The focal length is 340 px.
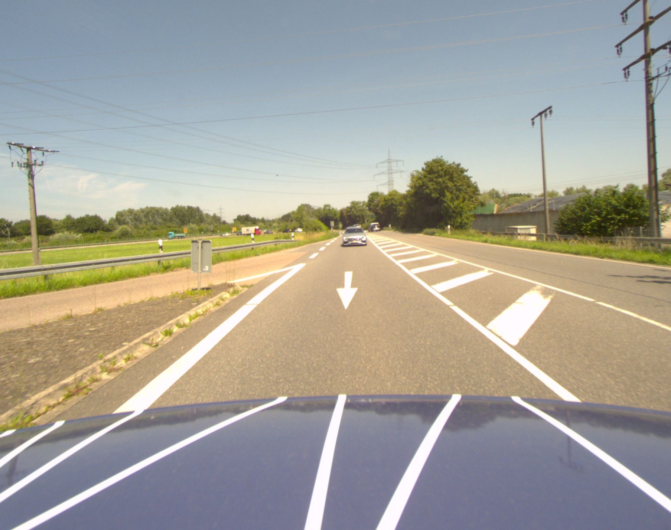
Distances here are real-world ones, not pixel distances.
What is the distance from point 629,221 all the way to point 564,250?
12623 mm

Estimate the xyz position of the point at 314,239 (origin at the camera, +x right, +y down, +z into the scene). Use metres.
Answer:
(-2.14, -2.83, 35.63)

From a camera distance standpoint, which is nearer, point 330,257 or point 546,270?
point 546,270

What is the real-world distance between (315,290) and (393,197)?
5464 centimetres

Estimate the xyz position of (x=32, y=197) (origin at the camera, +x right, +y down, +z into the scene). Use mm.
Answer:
(-33208, -7568, 37343)

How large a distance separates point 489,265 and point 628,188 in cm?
1990

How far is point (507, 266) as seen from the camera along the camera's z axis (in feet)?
38.8

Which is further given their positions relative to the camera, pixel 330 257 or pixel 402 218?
pixel 402 218

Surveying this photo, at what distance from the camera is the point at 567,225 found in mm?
27256

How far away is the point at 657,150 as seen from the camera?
20.0 metres

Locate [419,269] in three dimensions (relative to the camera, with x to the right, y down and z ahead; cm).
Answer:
(295, 13, 1180)

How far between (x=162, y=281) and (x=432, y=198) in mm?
32460

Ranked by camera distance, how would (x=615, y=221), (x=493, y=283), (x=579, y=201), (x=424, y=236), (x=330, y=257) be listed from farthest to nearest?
(x=424, y=236), (x=579, y=201), (x=615, y=221), (x=330, y=257), (x=493, y=283)

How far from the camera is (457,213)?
3439cm

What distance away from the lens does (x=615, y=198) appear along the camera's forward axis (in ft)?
72.7

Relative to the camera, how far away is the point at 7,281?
33.4 feet

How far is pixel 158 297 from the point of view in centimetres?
904

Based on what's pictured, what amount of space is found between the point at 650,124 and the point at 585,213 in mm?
7008

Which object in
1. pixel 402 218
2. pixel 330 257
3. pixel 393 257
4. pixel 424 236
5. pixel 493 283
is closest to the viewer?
pixel 493 283

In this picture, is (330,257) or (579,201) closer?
(330,257)

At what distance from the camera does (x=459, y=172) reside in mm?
36647

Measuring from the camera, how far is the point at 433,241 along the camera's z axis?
2609 centimetres

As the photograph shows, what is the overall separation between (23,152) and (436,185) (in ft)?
147
